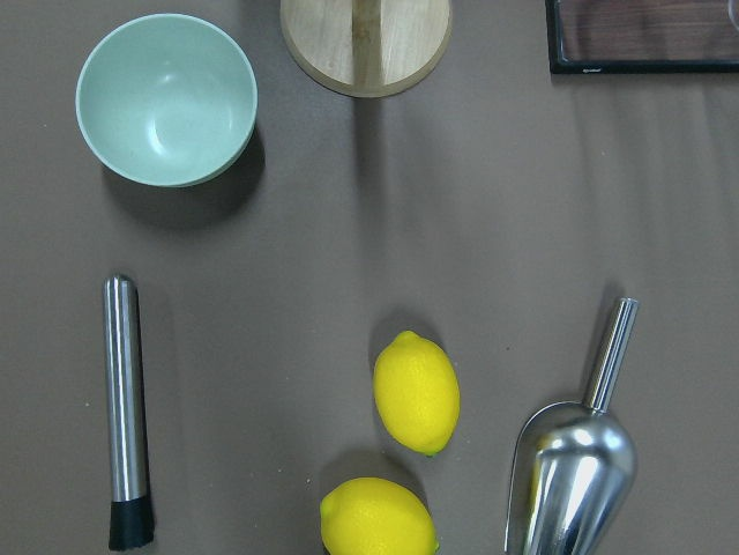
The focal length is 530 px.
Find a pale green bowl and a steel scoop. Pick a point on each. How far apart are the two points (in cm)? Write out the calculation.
Pale green bowl: pixel (165, 98), depth ≈ 44.9 cm
Steel scoop: pixel (573, 473), depth ≈ 41.5 cm
Offset in the image plane ≈ 44.7 cm
Depth offset = 44.9 − 41.5 = 3.4 cm
Distance = √(offset in the image plane² + depth offset²) = √(44.7² + 3.4²) = 44.8 cm
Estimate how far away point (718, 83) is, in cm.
48.0
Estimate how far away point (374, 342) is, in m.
0.44
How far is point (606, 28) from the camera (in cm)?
47.4
